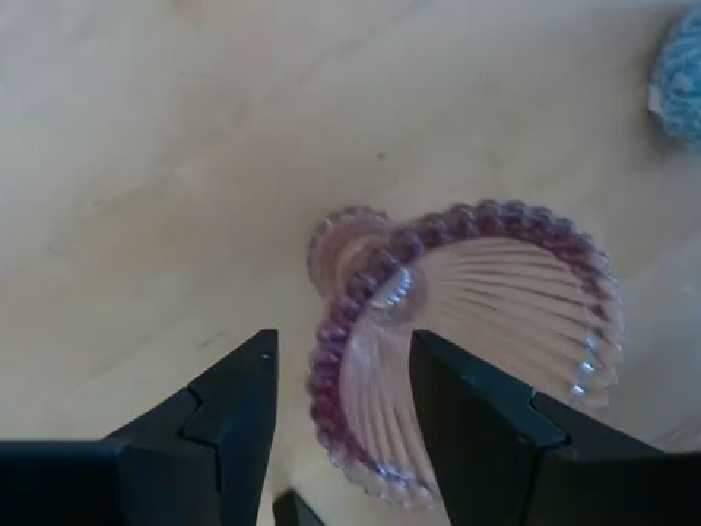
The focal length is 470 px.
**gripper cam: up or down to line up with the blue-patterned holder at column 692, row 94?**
up

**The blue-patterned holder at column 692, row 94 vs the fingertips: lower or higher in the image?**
higher

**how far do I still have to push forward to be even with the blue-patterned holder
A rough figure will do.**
74 mm

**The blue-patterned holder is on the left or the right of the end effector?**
right

